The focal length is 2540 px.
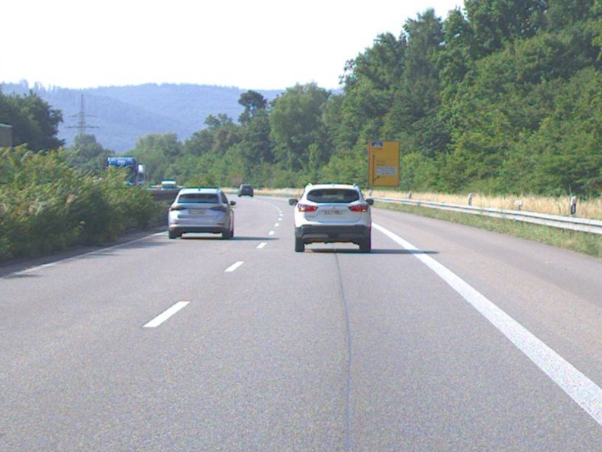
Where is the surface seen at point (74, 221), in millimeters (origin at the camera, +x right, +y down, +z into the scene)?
(-5029, -83, 56816)

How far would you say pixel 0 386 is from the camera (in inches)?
750

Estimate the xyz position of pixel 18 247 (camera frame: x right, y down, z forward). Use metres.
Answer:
(-5.28, 0.39, 47.67)

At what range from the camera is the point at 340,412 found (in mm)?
17159

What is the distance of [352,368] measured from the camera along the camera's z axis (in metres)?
21.3

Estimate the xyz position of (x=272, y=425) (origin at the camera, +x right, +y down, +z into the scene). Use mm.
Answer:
(-185, 1269, 16335)

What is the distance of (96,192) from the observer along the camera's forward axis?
63.6 m

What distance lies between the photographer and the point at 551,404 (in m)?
18.0

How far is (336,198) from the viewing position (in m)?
57.9

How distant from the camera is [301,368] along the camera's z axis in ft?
69.8

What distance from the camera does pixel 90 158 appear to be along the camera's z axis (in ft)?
230

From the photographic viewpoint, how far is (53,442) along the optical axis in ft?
49.4
